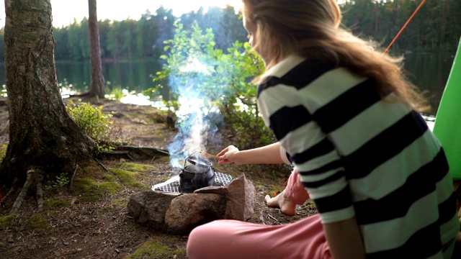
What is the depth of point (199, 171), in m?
3.029
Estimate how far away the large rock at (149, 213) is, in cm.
268.9
